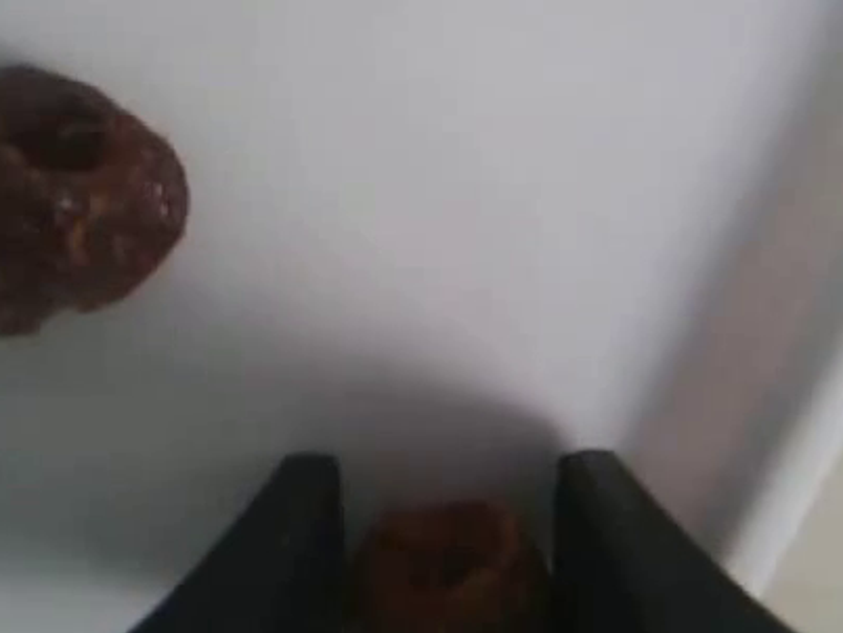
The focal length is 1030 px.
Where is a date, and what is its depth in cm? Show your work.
Pixel: (447, 621)
Edges: (346, 632), (551, 620)
Size in the image = √((551 − 346)² + (632 − 620)²) = 205 px
Physical size ≈ 2.2 cm
Depth = focal length × physical size ÷ size in the image = 1030 × 2.2 ÷ 205 = 11.1 cm
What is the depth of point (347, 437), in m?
0.12
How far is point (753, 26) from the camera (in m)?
0.11
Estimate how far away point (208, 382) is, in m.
0.12
